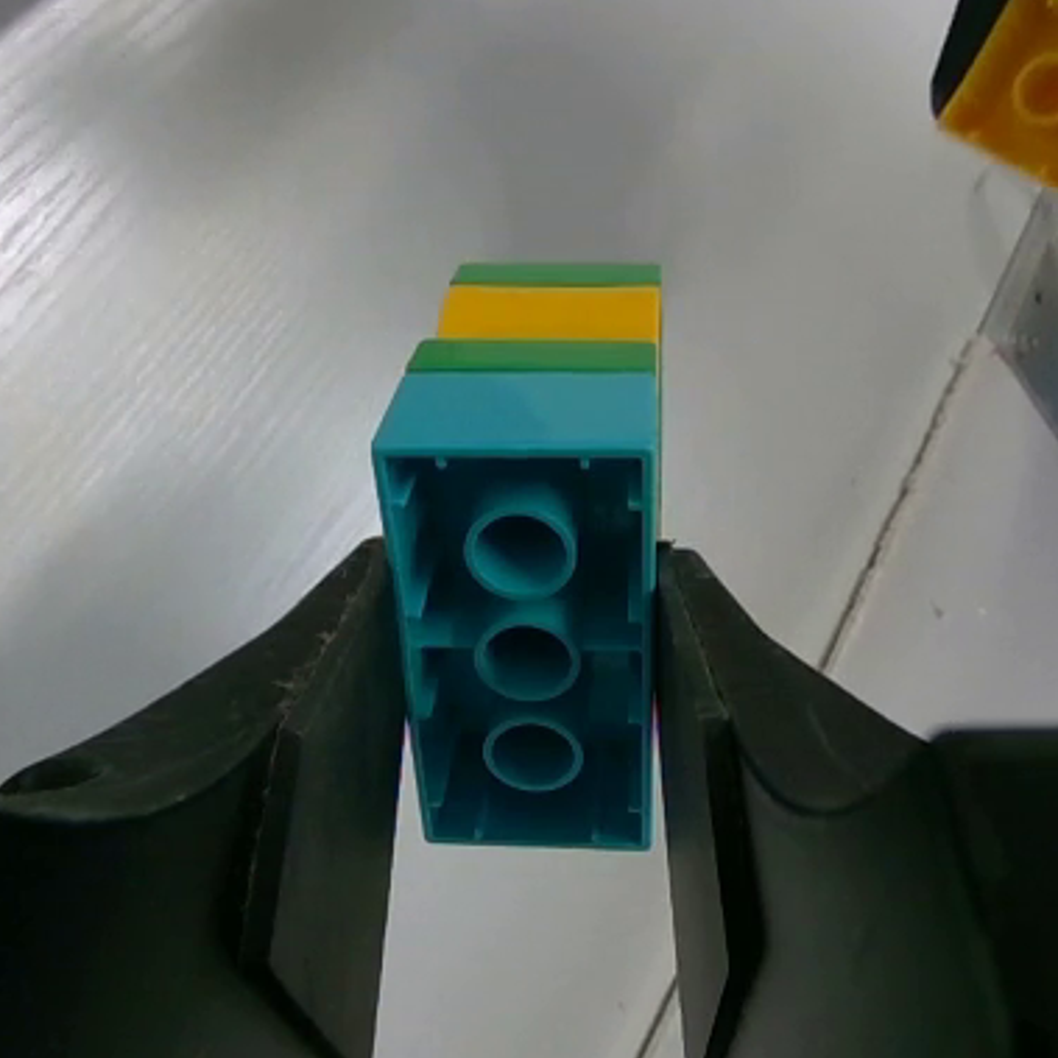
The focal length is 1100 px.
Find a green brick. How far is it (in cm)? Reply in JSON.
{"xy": [439, 355], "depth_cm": 14.2}
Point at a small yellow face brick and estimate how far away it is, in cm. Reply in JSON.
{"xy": [1053, 82], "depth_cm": 20.6}
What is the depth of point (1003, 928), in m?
0.04
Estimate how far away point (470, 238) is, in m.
0.33
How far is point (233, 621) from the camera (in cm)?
28.0
